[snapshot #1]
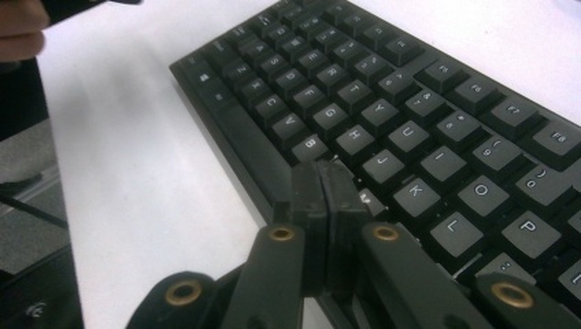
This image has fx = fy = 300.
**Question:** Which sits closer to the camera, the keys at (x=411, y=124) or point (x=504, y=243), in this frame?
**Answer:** point (x=504, y=243)

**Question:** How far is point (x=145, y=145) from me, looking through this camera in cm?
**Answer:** around 19.3 centimeters

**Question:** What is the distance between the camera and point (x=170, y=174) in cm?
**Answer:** around 17.6 centimeters

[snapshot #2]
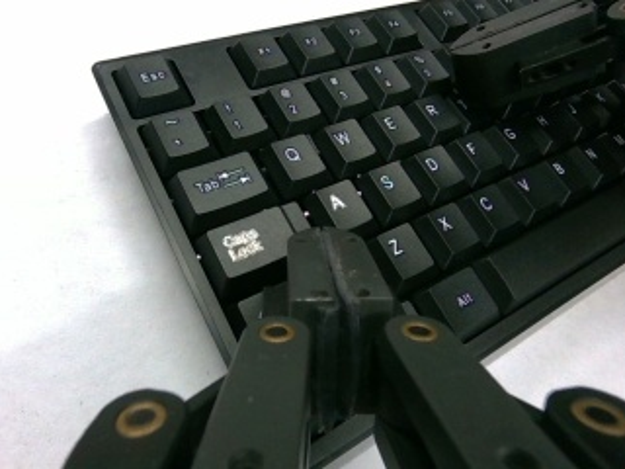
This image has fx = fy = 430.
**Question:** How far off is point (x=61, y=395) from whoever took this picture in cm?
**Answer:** around 9.9 centimeters

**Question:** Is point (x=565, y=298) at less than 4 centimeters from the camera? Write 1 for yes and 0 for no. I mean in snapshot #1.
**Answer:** 0

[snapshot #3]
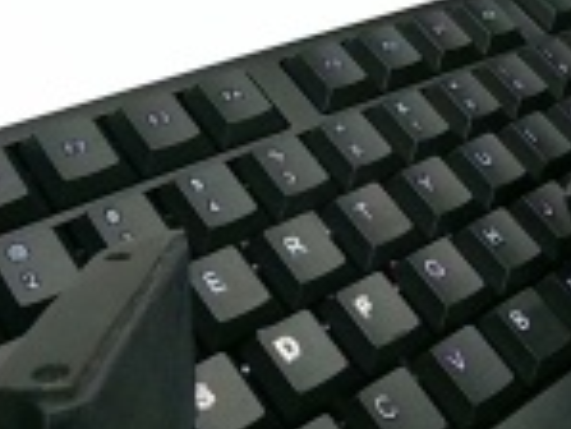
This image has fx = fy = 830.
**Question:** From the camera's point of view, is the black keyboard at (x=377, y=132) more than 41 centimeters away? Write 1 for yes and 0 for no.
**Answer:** 0

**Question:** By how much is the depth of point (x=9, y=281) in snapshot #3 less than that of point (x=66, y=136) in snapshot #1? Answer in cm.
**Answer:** 6.3 centimeters

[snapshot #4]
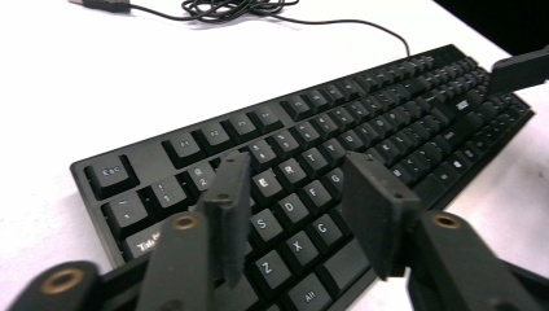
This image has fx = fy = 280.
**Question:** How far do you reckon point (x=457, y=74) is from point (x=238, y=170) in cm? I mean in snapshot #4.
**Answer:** around 32.4 centimeters

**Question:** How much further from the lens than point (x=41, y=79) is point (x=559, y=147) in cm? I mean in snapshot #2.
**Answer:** around 2.4 centimeters

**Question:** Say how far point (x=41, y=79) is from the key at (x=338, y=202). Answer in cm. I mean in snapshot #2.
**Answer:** around 11.1 centimeters

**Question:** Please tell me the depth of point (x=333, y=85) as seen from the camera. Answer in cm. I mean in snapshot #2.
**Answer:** around 14.1 centimeters

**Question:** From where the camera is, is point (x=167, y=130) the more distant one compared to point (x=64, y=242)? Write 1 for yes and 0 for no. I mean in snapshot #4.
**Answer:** 1

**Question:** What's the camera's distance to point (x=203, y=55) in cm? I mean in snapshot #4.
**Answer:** around 23.7 centimeters

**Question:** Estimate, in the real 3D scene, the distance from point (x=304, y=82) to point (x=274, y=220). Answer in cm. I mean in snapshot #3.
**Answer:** around 4.2 centimeters

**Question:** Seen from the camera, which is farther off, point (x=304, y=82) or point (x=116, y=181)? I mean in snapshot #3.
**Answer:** point (x=304, y=82)

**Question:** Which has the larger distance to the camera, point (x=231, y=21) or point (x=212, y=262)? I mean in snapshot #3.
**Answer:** point (x=231, y=21)

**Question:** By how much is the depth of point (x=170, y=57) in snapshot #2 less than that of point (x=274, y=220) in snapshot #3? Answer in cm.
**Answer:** 4.4 centimeters

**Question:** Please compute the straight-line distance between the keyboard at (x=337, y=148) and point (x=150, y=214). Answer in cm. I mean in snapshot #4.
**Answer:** around 11.8 centimeters

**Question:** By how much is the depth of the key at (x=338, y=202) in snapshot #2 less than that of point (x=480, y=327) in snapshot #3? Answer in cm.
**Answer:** 5.0 centimeters

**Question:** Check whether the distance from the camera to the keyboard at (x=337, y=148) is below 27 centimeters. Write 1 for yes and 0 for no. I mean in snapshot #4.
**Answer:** 1

